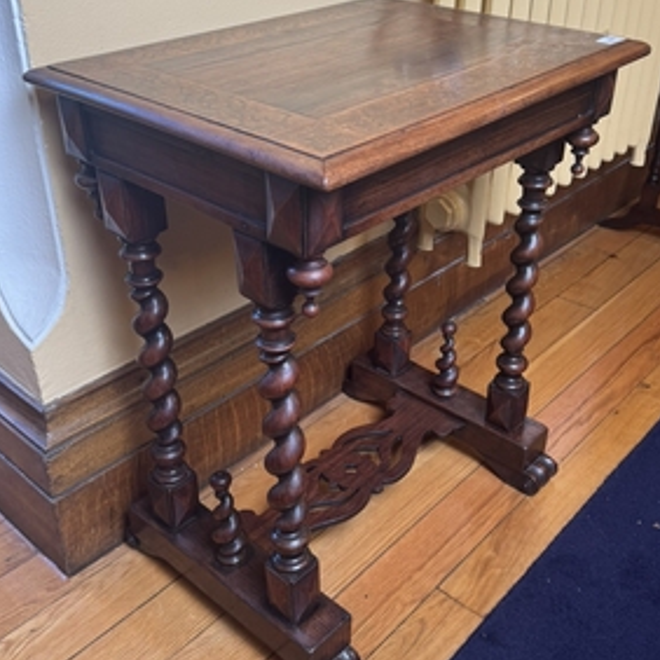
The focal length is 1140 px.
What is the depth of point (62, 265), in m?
1.540
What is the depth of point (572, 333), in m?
2.304
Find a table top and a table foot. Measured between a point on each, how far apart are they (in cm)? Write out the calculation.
Table top: pixel (340, 83), depth: about 134.6 cm
Table foot: pixel (249, 597), depth: about 156.1 cm
Difference across the image: about 67.3 cm
Depth difference = 156.1 - 134.6 = 21.5 cm
Total distance = sqrt(difference across the image^2 + depth difference^2) = sqrt(67.3^2 + 21.5^2) = 70.7 cm
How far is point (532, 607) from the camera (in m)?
1.644
